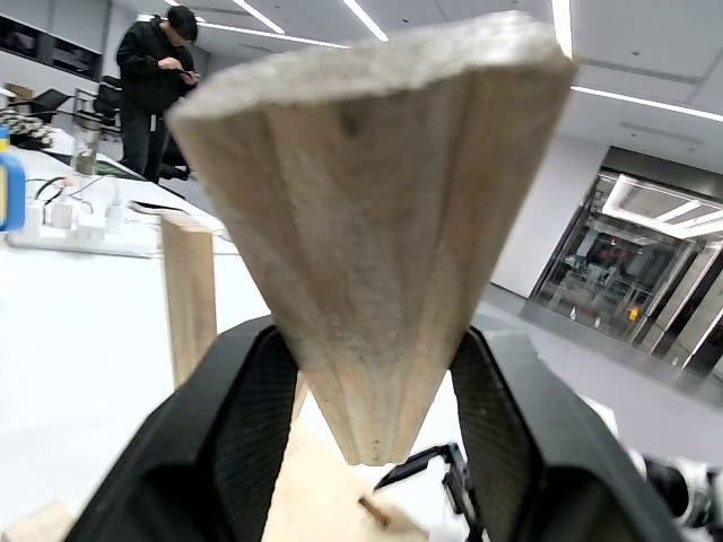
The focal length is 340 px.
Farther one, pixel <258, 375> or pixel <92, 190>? pixel <92, 190>
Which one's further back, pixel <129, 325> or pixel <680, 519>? pixel <129, 325>
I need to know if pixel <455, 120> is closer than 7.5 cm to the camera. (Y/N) Y
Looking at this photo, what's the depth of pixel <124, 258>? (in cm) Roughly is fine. 68 cm
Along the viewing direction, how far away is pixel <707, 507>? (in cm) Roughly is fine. 32 cm
